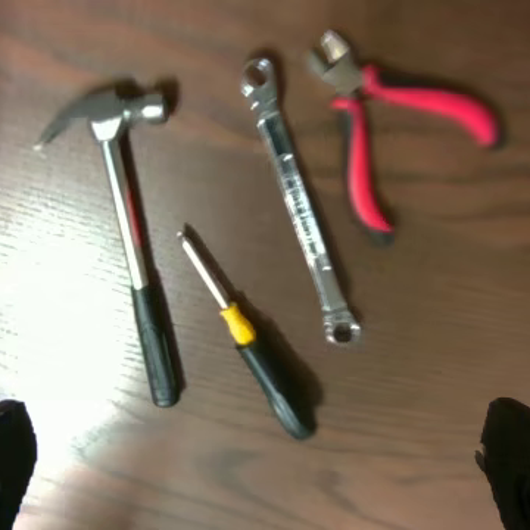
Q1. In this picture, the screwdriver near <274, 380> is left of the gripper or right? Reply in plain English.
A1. Relative to the gripper, the screwdriver near <274, 380> is on the right.

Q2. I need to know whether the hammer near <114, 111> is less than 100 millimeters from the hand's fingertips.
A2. no

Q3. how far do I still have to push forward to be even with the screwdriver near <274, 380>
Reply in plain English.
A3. In the pointing direction, the distance still to close between the jaws and the screwdriver near <274, 380> is 0.154 meters.

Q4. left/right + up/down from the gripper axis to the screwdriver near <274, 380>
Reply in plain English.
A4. To center the screwdriver near <274, 380> on the tool axis, the gripper moves 0.014 meters to the right and 0.107 meters down.

